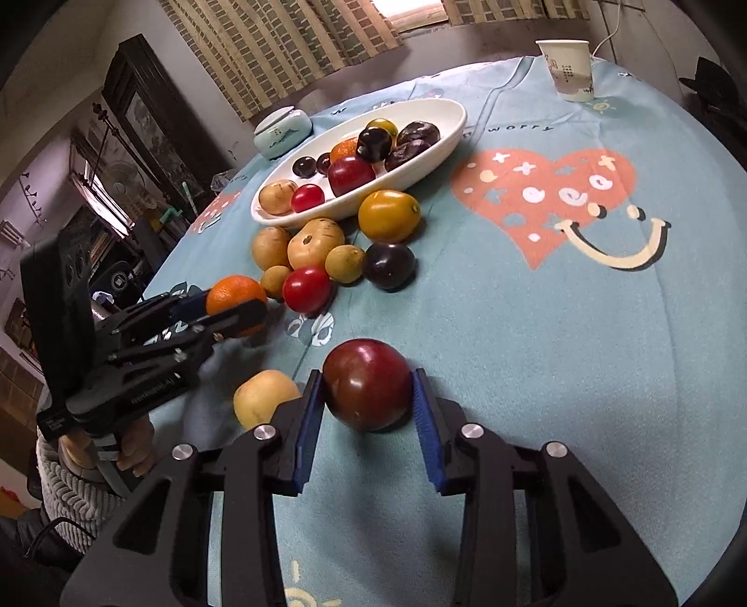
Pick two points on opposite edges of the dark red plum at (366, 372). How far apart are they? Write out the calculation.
Real size ≈ 4.0 cm
Edge pixels: (363, 338), (373, 431)
Size in the image = √((373 − 363)² + (431 − 338)²) = 94 px
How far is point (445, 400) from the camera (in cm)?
9.4
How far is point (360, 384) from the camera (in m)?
0.107
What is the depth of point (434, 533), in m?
0.084
